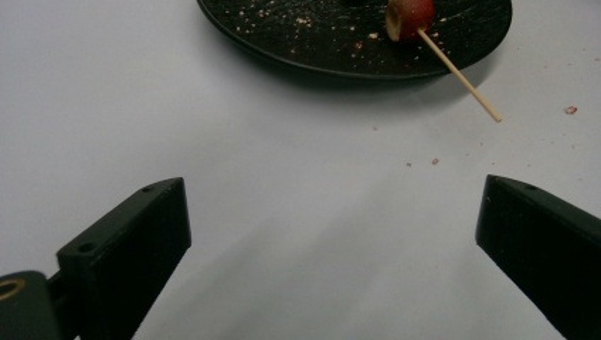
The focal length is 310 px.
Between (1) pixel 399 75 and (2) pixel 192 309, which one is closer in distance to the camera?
(2) pixel 192 309

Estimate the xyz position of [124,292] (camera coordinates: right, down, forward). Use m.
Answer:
(-0.035, 0.025, 0.061)

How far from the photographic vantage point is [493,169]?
152 millimetres

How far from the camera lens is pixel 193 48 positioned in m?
0.193

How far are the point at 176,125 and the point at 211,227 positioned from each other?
6.2cm

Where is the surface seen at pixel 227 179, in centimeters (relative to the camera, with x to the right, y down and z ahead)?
(-3.3, 0.5, 14.2)

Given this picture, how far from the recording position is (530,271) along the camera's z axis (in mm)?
73

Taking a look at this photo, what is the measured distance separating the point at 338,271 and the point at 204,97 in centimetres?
11.6

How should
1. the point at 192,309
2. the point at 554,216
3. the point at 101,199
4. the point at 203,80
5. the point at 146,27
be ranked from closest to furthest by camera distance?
the point at 554,216 → the point at 192,309 → the point at 101,199 → the point at 203,80 → the point at 146,27

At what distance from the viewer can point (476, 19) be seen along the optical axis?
0.193 meters

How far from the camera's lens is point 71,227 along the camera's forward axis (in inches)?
4.98

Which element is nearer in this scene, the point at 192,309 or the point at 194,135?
the point at 192,309

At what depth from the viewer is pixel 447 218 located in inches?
5.36

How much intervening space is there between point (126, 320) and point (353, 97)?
0.491 ft

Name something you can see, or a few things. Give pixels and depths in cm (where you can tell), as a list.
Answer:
- black plate (298, 48): 17.0 cm
- skewer (464, 78)

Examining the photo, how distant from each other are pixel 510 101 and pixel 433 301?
0.132 m

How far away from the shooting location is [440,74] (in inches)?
6.15

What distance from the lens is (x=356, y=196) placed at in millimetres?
141
